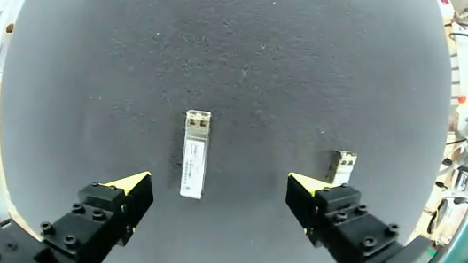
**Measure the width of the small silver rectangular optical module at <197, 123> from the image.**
1.4 cm

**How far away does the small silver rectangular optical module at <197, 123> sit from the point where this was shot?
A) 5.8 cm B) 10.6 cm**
B) 10.6 cm

